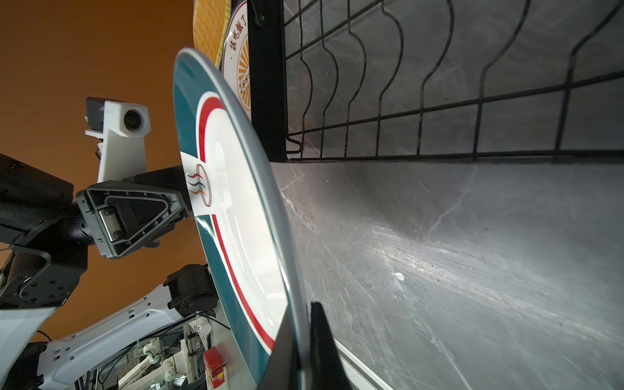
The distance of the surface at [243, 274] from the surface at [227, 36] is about 43.0 cm.
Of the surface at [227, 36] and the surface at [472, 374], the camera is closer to the surface at [472, 374].
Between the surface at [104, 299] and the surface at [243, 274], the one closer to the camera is the surface at [243, 274].
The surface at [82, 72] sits 54.1 cm from the camera.
